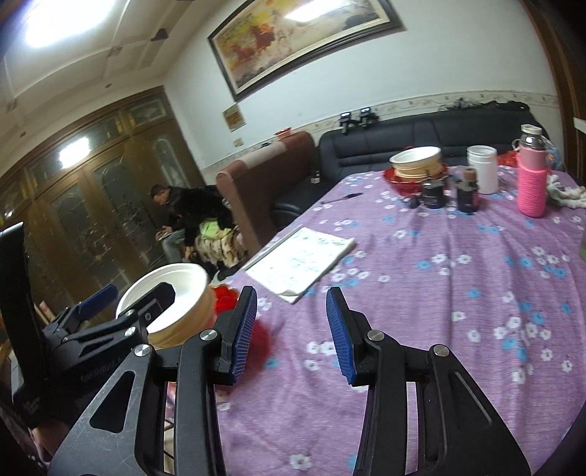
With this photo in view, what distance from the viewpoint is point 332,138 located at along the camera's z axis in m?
1.637

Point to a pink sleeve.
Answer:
[530, 182]

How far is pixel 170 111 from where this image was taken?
2739 mm

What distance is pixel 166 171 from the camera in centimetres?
283.3

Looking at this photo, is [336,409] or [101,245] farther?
[101,245]

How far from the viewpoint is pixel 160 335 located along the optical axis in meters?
0.203

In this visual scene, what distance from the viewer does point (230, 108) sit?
227.2 cm

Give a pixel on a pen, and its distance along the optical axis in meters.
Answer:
(344,197), 0.659 meters

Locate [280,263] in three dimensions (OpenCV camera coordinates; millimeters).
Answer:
(-20, 50, 477)

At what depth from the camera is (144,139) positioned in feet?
8.207

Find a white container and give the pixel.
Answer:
(481, 168)

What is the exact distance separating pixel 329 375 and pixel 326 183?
1.583 metres

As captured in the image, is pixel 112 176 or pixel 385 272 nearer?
pixel 385 272

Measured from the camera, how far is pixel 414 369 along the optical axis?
0.061m

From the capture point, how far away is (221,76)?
202.8 centimetres

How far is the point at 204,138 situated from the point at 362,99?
2.274 meters

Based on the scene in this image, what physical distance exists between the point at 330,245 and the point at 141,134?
3340mm

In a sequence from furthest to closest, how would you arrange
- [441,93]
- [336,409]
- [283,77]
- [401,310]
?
[283,77] → [441,93] → [401,310] → [336,409]

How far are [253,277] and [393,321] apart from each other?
0.974 ft

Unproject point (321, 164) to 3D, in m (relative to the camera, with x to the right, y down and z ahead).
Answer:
(0.252, -0.598, 1.736)
